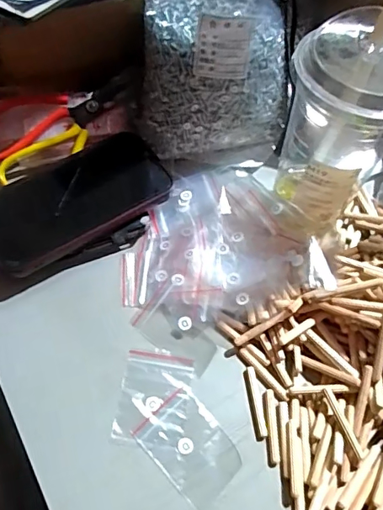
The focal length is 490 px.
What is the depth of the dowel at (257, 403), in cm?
35.2
